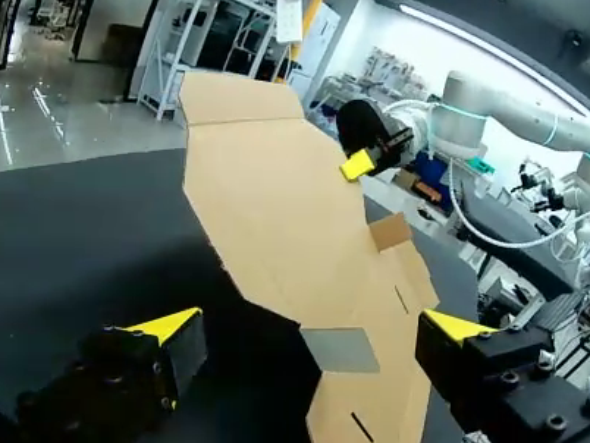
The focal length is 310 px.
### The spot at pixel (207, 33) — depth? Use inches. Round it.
That's 101 in.

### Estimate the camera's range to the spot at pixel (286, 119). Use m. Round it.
Approximately 0.30 m.

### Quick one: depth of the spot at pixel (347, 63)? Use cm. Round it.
Its depth is about 478 cm.

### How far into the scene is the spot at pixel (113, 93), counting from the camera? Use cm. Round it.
Approximately 292 cm.

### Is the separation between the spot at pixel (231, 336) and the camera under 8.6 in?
no

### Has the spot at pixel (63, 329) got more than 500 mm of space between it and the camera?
no

